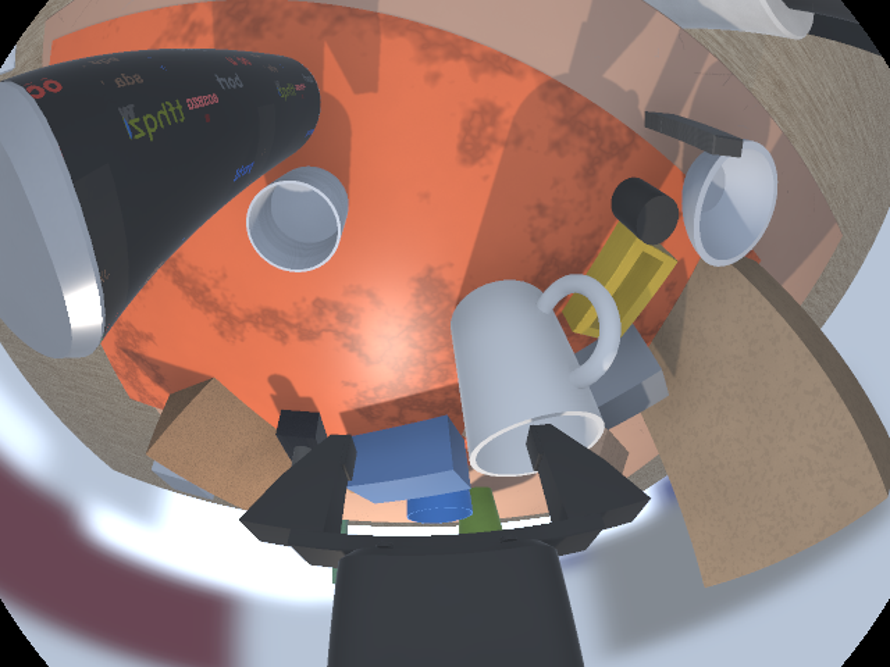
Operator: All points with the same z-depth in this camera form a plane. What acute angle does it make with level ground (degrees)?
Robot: 44
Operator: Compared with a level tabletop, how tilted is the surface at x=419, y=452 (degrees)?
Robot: 90
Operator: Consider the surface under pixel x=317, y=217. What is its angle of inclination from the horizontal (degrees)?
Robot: 0
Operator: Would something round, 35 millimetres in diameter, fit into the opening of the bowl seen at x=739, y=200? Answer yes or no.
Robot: yes
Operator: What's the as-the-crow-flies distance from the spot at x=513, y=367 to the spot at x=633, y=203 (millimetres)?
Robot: 105
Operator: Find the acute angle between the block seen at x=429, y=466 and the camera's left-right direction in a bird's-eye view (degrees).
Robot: 19
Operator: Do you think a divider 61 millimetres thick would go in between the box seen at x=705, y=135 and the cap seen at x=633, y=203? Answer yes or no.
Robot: no
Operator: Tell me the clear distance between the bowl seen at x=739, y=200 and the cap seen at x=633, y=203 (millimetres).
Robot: 5
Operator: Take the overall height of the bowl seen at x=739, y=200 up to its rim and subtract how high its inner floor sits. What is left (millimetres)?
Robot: 31
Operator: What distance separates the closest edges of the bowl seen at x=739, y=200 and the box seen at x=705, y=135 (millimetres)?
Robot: 5
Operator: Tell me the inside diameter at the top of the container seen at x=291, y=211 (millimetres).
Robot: 43
